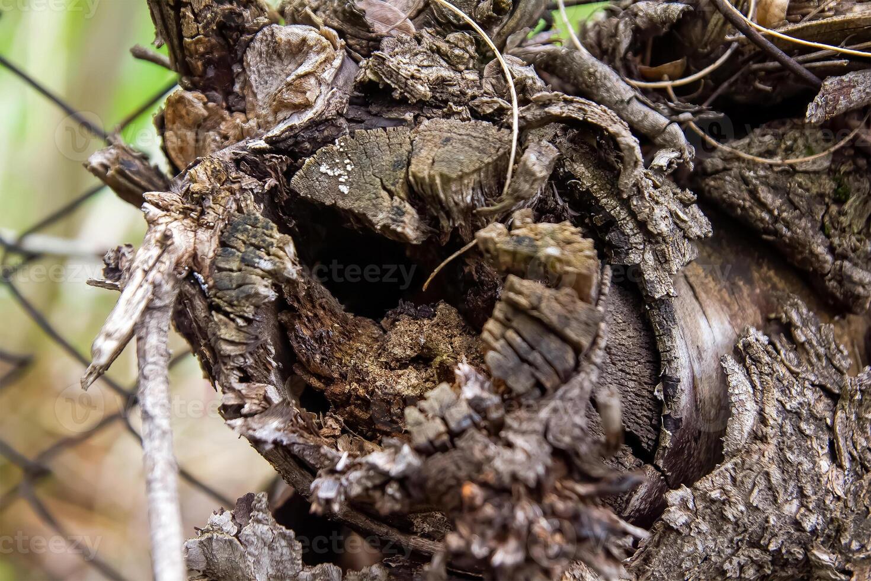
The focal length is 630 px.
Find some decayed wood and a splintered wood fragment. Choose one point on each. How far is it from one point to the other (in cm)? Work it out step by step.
Decayed wood: pixel (126, 172), depth ≈ 22.2 cm
Splintered wood fragment: pixel (609, 94), depth ≈ 20.6 cm
Offset across the image ≈ 16.8 cm
Depth offset = 22.2 − 20.6 = 1.6 cm
Distance = √(offset across the image² + depth offset²) = √(16.8² + 1.6²) = 16.9 cm
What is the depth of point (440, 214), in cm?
17.5
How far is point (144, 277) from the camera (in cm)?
15.1
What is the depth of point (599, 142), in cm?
18.4
